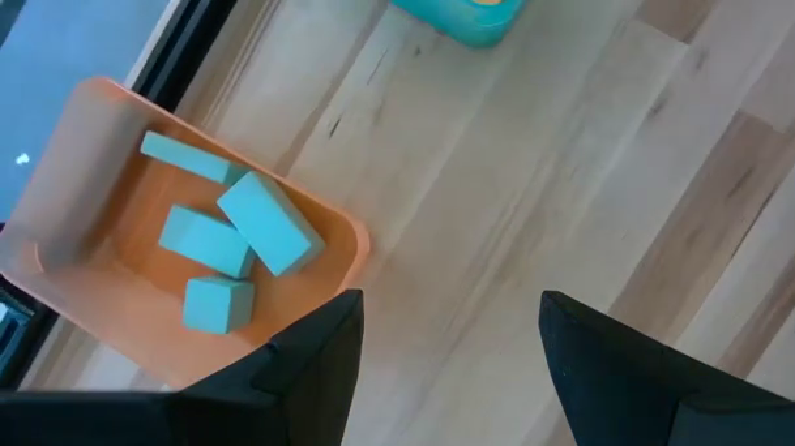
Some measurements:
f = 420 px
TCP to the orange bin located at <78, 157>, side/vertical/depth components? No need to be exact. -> 214 mm to the left; 16 mm up; 153 mm forward.
